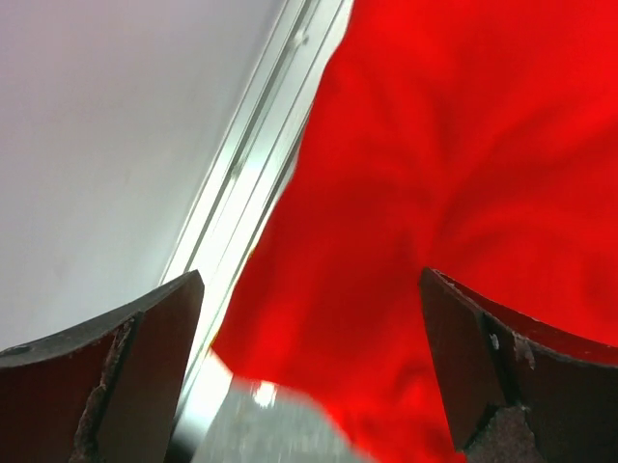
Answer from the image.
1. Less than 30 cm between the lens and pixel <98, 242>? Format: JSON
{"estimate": true}
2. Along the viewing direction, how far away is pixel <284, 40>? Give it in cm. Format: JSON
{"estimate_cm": 21}
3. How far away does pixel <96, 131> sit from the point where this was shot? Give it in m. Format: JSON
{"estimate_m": 0.14}
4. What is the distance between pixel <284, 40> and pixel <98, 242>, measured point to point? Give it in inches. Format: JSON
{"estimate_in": 6}
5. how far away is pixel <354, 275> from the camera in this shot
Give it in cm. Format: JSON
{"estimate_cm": 19}
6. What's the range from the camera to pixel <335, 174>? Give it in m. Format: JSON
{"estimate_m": 0.19}
